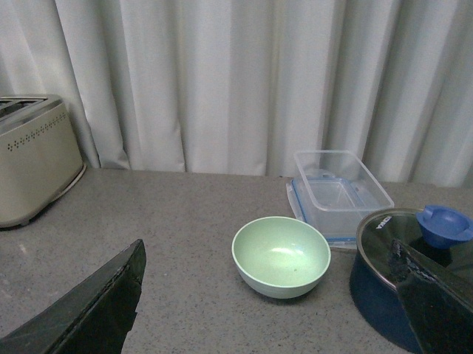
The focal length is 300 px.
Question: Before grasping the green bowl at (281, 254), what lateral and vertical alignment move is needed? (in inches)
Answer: Right: 2.4 in, down: 10.0 in.

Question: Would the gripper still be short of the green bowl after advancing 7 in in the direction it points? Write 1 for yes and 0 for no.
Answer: 1

